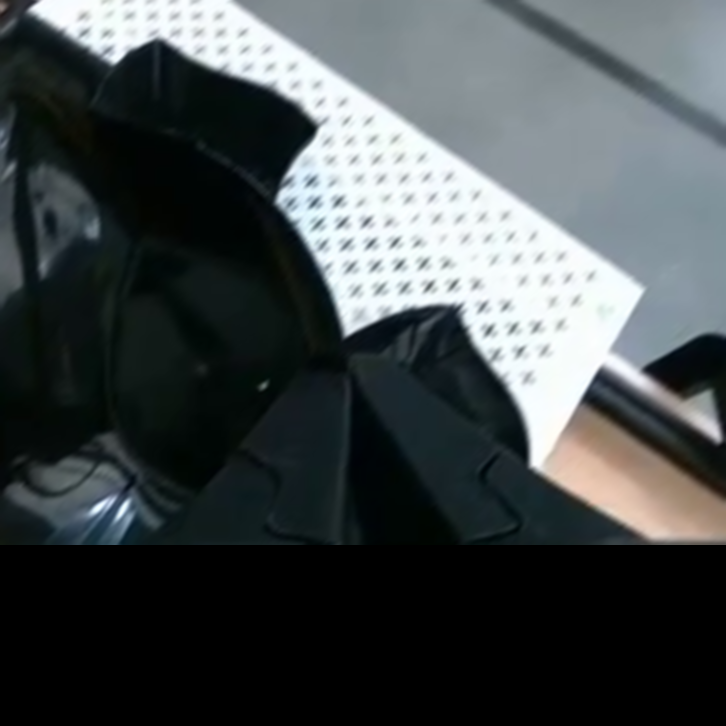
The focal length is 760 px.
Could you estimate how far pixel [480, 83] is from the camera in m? 1.842 m
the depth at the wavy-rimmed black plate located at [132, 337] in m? 0.136 m
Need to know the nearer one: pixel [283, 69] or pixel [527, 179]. pixel [283, 69]
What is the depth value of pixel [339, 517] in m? 0.065 m
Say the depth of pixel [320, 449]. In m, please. 0.076 m
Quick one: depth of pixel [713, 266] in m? 1.746 m
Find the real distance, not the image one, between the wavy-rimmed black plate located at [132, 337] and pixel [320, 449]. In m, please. 0.072 m
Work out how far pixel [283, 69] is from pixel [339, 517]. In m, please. 0.342 m
